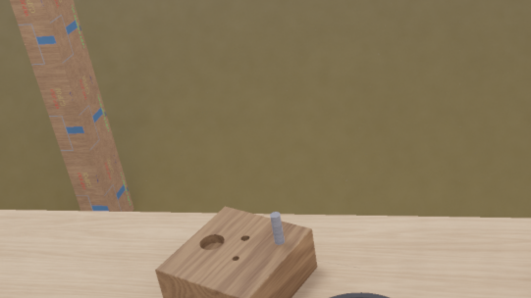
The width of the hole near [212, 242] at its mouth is 0.019 meters.
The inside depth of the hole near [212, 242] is 0.008 meters.
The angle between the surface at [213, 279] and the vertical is 90 deg.
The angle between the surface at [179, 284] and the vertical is 0 deg.
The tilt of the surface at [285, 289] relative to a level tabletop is 90 deg.
